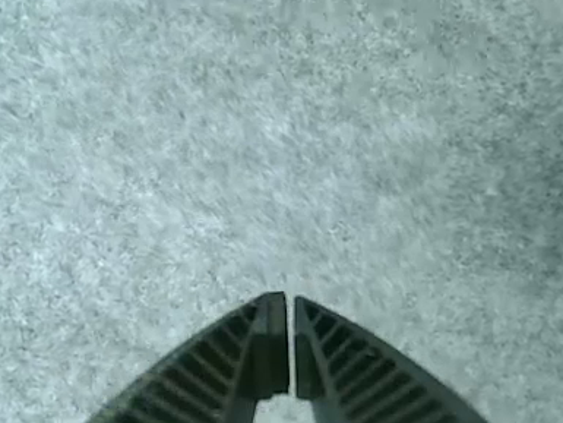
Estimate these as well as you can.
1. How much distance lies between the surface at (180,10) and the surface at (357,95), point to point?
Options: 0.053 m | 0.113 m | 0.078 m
0.078 m
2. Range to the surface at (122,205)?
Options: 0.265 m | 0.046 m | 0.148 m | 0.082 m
0.265 m
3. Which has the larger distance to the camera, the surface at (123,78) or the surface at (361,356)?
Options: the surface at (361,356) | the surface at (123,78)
the surface at (123,78)
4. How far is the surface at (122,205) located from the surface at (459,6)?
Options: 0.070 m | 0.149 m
0.149 m
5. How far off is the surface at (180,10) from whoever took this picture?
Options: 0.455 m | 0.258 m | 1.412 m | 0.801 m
0.258 m
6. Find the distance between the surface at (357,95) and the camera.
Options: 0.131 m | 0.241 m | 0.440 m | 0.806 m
0.241 m
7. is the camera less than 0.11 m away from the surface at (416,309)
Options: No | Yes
No
